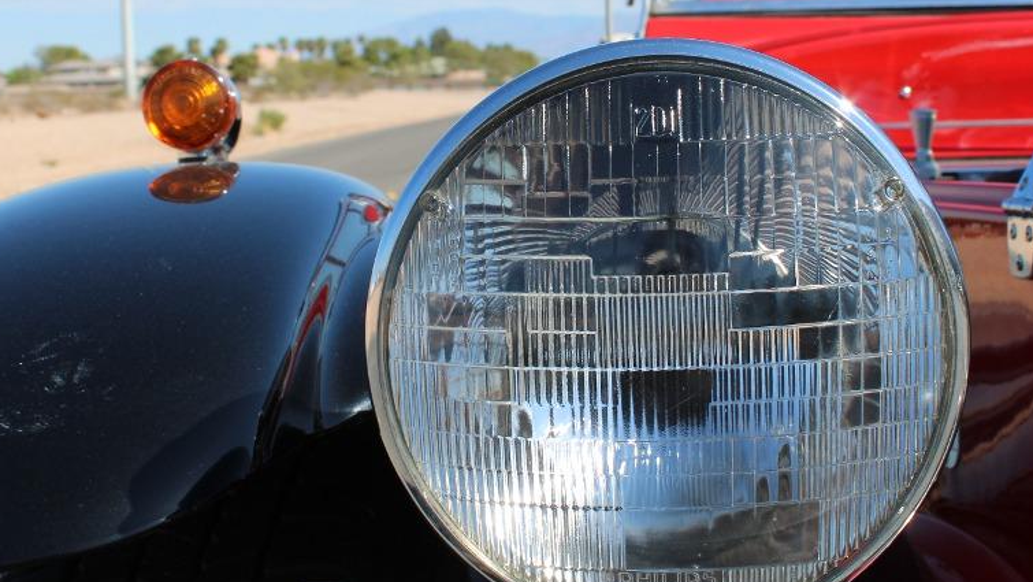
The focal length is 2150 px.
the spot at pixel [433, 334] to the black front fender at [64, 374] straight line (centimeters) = 22.8
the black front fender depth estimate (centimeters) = 85.6
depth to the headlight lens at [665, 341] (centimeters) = 68.4
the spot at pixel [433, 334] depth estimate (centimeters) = 68.8
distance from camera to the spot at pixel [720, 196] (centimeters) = 68.6
